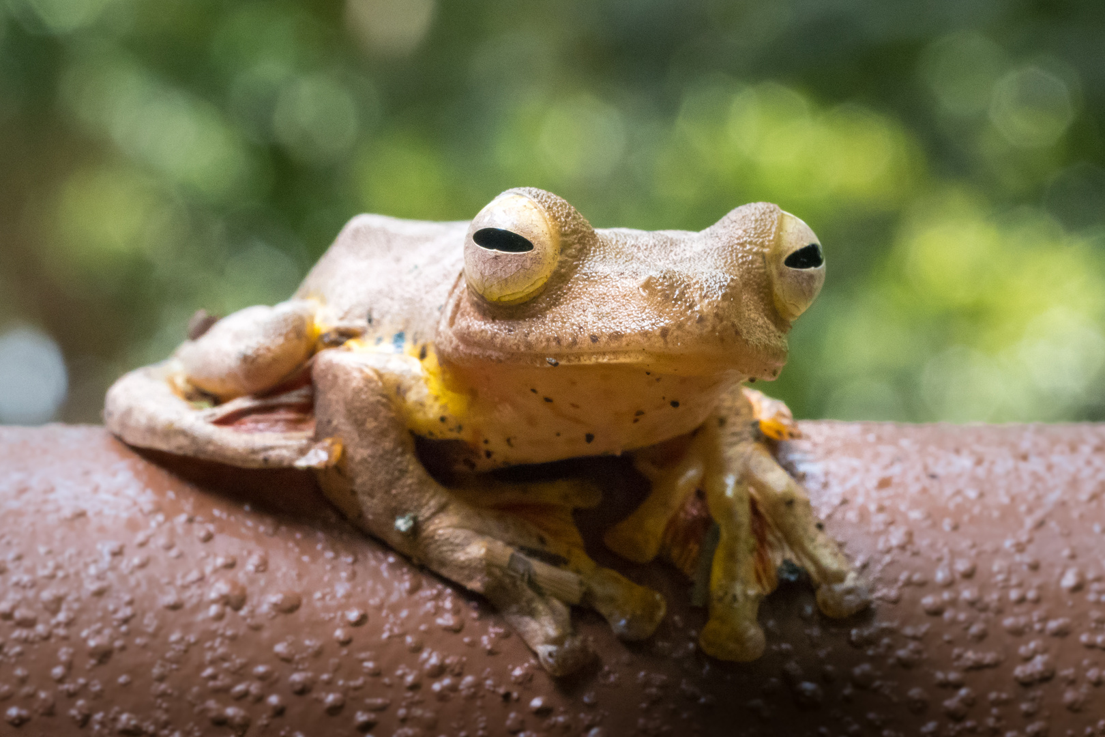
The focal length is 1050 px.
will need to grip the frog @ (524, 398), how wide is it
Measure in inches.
Around 1.1 inches across.
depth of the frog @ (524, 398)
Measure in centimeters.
Close to 6.5 centimeters.
